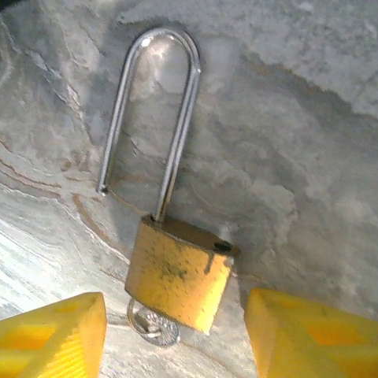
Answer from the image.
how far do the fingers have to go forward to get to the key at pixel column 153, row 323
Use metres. The key at pixel column 153, row 323 is 0.010 metres ahead.
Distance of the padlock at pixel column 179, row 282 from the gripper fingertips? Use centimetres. 1.5 centimetres, roughly.
